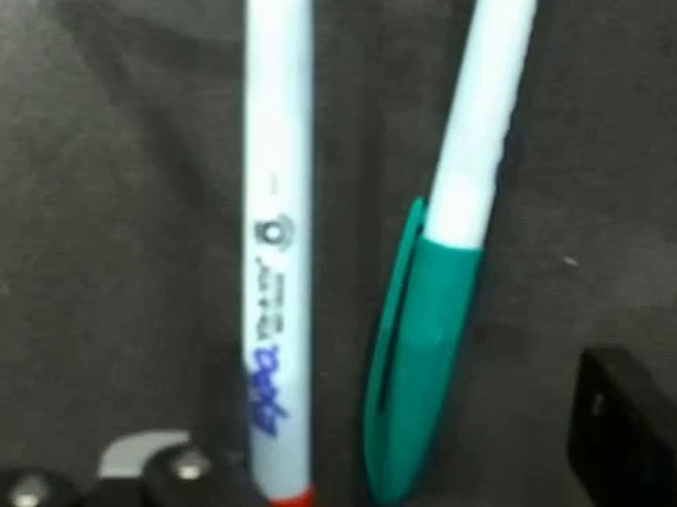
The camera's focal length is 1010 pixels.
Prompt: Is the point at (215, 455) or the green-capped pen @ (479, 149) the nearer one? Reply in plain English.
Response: Comparing the point at (215, 455) and the green-capped pen @ (479, 149), the smaller distance from the camera belongs to the point at (215, 455).

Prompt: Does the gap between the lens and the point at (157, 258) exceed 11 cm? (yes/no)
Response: Yes

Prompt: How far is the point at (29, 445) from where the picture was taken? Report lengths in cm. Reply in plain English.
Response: In this image, the depth of the point at (29, 445) is roughly 19.6 cm.

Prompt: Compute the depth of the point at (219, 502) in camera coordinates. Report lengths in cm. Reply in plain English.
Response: From where the picture was taken, the point at (219, 502) is about 11.2 cm away.

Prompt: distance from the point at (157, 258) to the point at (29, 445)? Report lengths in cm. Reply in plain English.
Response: The point at (157, 258) and the point at (29, 445) sit about 4.7 cm from each other.

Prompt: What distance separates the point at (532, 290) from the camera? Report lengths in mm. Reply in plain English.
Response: The z-distance from the camera to the point at (532, 290) is 193 mm.

